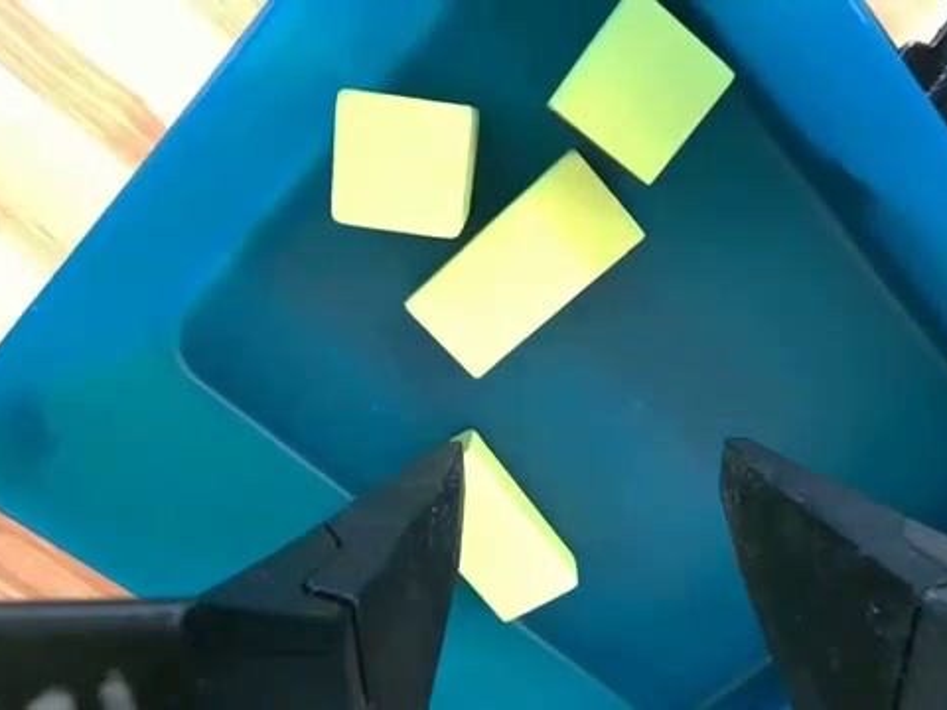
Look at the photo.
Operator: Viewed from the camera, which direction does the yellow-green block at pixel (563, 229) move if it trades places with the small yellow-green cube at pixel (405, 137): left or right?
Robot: left
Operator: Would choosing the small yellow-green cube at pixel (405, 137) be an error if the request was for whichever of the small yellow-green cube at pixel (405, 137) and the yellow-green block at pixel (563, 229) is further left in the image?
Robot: no
